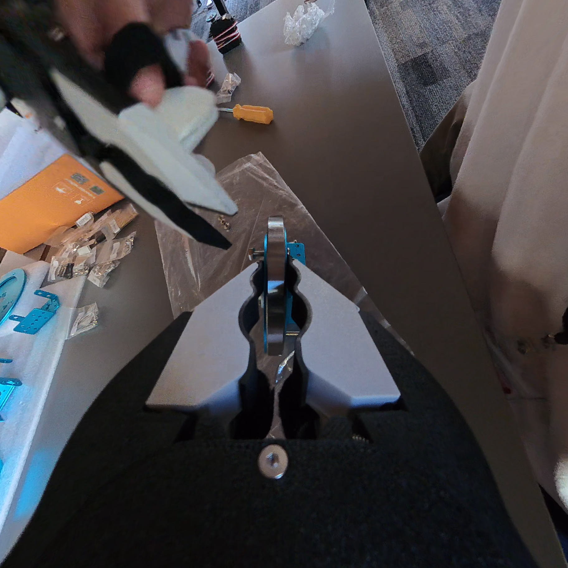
What's the depth to the grey table near x=352, y=149?
Answer:
260 millimetres.
Work out how far the orange-handled screwdriver near x=253, y=113 is from the camera's viewpoint.
Answer:
331 millimetres.
At what distance from the camera does the black servo near x=226, y=29 appear?
Answer:
441 millimetres.
Please verify whether the lens is less than 100 millimetres from the spot at x=411, y=382.
Answer:
Yes.
So how far away from us is the orange booklet near x=44, y=198 in this picture?
Answer:
378 millimetres.
